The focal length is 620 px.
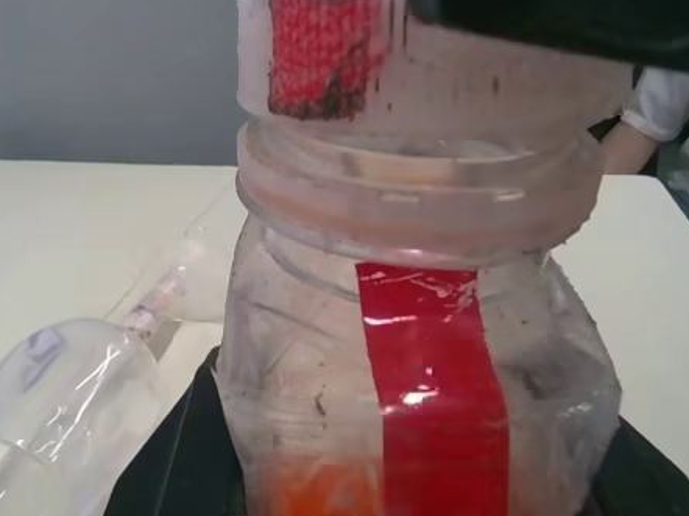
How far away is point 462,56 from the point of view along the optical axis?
0.062 m

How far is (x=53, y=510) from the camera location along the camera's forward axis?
8.70 inches

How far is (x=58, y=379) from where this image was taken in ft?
0.779

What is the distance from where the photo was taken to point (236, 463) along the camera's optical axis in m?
0.062

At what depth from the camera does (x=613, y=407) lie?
2.49 inches

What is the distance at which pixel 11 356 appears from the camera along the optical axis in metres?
0.239

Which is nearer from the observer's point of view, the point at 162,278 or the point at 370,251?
the point at 370,251

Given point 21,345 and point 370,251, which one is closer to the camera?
point 370,251

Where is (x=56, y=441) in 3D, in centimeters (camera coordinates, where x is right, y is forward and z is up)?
(-10.8, 22.2, -6.9)

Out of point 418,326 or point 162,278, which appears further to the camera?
point 162,278

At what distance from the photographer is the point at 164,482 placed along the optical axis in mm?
60

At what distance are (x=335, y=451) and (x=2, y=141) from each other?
824mm

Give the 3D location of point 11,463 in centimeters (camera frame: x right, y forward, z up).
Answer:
(-13.7, 24.2, -8.5)

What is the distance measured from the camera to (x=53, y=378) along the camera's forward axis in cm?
23.7

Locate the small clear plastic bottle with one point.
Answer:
[409,385]

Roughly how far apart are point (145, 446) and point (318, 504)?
0.069ft

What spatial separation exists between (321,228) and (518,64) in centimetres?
2.6
